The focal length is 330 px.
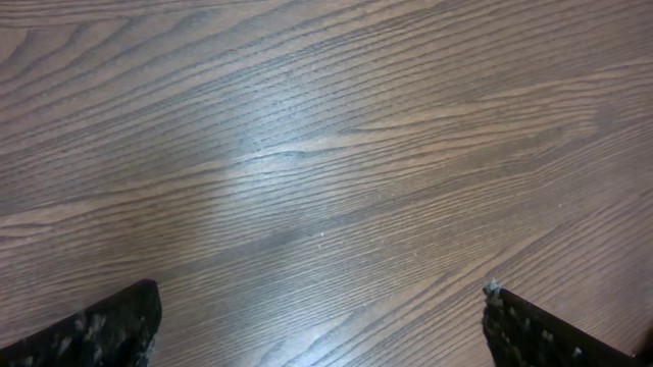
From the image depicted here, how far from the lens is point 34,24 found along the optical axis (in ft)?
0.768

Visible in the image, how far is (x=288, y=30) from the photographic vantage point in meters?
0.286

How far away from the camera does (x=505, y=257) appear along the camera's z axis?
362mm

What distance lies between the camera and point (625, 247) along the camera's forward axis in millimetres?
417

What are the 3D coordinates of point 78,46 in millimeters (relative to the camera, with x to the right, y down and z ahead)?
(-184, -102, 242)

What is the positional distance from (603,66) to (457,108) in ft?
0.722

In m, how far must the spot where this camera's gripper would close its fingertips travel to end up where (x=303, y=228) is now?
0.201

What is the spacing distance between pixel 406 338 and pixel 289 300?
128 millimetres

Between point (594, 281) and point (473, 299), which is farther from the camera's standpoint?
point (594, 281)

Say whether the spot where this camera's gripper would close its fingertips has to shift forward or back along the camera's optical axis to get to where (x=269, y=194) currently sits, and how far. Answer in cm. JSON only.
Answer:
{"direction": "forward", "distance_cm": 19.0}

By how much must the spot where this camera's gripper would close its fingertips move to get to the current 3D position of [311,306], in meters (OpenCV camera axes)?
(-0.014, 0.077, 0.203)

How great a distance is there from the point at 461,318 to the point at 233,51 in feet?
1.120

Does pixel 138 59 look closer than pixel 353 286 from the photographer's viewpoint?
Yes

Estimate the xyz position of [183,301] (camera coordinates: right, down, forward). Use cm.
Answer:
(-11.7, 9.5, 26.7)

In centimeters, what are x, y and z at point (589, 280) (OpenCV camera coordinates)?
(31.9, 11.8, 40.0)

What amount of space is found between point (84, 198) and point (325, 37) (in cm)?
23.5

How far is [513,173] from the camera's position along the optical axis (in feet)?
1.186

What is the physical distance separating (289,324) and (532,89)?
0.357 meters

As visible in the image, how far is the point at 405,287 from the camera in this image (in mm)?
326

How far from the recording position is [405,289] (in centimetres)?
32.6

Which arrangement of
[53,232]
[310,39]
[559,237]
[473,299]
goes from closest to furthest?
[53,232] → [310,39] → [473,299] → [559,237]

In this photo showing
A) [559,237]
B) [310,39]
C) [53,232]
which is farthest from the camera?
[559,237]

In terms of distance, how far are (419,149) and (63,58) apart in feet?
0.992

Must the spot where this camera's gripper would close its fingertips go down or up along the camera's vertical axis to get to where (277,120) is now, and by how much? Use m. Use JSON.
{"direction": "up", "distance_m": 0.088}

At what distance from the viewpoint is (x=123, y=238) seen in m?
0.254

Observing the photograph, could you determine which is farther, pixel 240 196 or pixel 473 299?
pixel 473 299

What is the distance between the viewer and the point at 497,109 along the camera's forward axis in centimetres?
35.3
